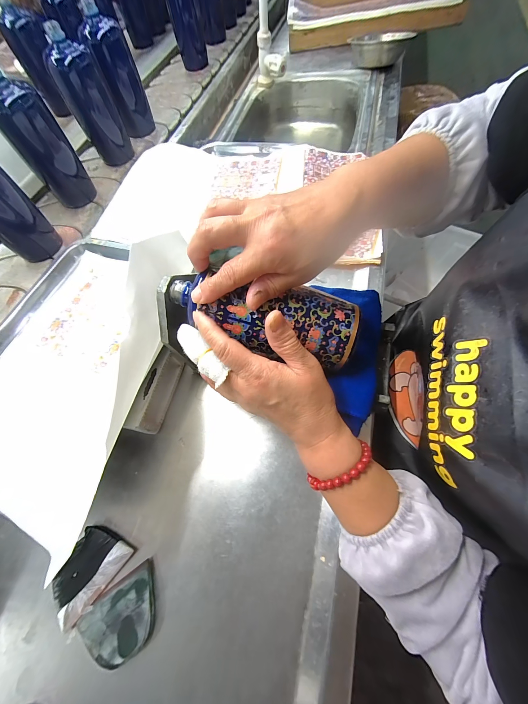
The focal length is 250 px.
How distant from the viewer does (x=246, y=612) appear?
9.60 inches

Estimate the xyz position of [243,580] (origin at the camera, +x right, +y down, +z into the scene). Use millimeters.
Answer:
(-21, 230, 252)

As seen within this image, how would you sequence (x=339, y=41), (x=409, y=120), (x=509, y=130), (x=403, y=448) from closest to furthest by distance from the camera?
(x=509, y=130) < (x=403, y=448) < (x=339, y=41) < (x=409, y=120)

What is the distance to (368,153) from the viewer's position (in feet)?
1.718

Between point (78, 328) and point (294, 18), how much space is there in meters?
1.104

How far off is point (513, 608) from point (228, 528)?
0.228 meters

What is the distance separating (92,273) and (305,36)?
1.008 meters

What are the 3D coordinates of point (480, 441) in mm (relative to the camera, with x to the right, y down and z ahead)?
(154, 64, 179)

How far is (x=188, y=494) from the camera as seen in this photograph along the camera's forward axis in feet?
0.951

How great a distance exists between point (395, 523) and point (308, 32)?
1256 mm

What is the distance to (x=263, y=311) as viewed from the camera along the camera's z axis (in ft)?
0.741

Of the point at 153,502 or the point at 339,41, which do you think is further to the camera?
the point at 339,41

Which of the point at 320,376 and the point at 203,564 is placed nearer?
the point at 320,376

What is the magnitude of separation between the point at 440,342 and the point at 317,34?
3.663 ft

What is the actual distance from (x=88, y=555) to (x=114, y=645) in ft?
0.271

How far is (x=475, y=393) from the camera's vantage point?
0.193 metres

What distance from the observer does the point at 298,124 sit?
0.749m

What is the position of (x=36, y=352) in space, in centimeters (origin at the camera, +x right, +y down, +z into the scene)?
(-31.3, 0.1, 34.6)

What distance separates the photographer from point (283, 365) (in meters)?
0.213

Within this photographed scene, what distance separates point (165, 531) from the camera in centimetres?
27.8

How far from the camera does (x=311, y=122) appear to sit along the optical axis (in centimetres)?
74.7

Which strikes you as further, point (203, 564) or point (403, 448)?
point (403, 448)

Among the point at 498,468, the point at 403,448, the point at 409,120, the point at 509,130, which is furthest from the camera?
the point at 409,120
